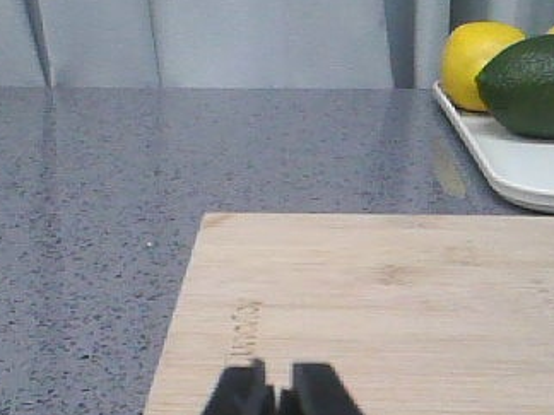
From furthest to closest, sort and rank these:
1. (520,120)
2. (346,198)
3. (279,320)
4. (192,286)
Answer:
1. (520,120)
2. (346,198)
3. (192,286)
4. (279,320)

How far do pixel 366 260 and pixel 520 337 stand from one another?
76mm

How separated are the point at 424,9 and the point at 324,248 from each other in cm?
37.8

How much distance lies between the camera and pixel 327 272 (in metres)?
0.328

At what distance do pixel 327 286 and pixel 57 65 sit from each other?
435 millimetres

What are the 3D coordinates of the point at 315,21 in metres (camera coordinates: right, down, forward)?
(0.030, -0.147, 0.668)

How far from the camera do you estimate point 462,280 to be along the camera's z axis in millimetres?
321

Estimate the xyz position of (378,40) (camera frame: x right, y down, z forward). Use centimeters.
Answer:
(8.1, -13.4, 67.4)

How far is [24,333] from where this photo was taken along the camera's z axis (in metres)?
0.315

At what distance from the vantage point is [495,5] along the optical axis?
68.6cm

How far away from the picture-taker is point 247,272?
32.8 cm

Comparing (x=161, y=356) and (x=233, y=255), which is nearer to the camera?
(x=161, y=356)

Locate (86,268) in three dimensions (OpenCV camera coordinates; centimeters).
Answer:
(-8.4, 2.7, 36.9)

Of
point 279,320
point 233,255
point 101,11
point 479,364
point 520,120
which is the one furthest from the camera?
point 101,11

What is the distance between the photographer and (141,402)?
0.273 m

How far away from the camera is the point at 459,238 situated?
1.180 ft

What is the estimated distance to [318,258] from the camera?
34.0cm

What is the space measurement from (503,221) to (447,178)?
0.107 metres

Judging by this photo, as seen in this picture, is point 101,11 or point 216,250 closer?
point 216,250

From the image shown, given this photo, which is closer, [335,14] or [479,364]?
[479,364]

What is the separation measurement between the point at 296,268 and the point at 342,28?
380 mm

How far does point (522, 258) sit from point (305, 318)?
10.2 centimetres

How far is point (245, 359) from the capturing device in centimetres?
26.8
